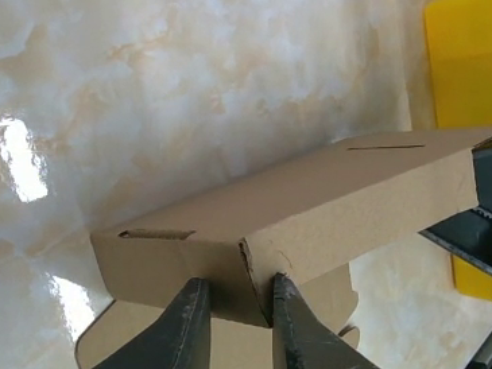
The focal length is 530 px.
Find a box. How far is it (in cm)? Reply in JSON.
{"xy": [301, 217], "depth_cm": 15.1}
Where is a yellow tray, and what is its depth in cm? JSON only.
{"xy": [471, 24], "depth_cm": 32.7}
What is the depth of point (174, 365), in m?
0.086
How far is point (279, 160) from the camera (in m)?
0.259
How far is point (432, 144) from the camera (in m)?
0.222
